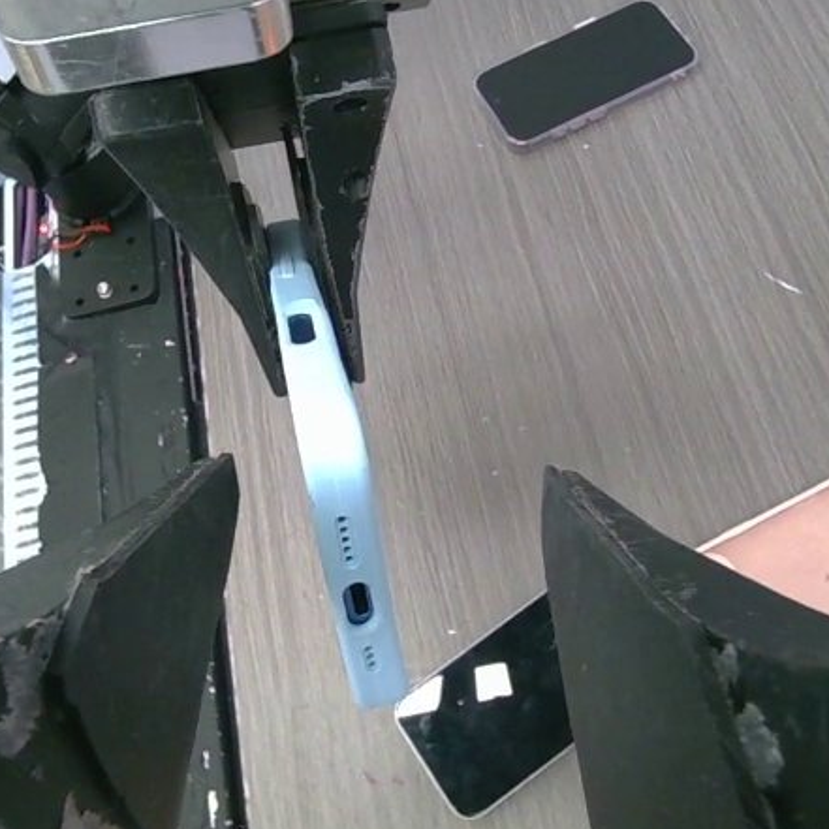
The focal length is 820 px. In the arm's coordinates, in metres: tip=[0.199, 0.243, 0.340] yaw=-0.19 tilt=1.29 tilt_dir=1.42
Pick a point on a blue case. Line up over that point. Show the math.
Blue case: at (328, 420)
Where the gripper would land: (384, 481)
Gap right in the picture ≈ -0.010 m
Gap up in the picture ≈ 0.011 m
Picture right, in the arm's axes = (cos(yaw), sin(yaw)) = (cos(-0.19), sin(-0.19)) = (0.982, -0.189)
Picture up, in the arm's axes = (-sin(yaw), cos(yaw)) = (0.189, 0.982)
Move = gap right · picture right + gap up · picture up = -0.010 · (0.982, -0.189) + 0.011 · (0.189, 0.982) = (-0.008, 0.013) m
New position = tip + move = (0.199, 0.243) + (-0.008, 0.013) = (0.191, 0.256) m
Distance to move = √((-0.008)² + 0.013²) = 0.015 m
Lined up already (within 0.02 m)? 0.015 < 0.02, so yes
